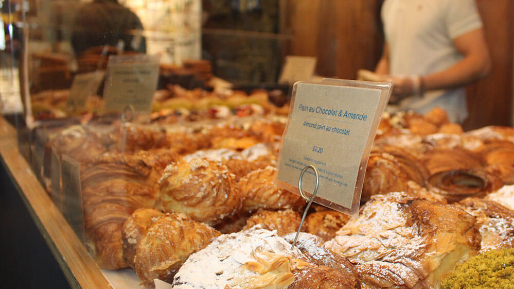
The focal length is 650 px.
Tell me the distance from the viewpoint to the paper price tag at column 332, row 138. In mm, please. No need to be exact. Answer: 491
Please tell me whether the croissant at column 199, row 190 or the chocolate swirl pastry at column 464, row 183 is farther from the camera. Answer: chocolate swirl pastry
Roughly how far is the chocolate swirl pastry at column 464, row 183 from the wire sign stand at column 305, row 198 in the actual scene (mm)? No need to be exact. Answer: 266
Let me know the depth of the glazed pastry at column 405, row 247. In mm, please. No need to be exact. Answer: 489
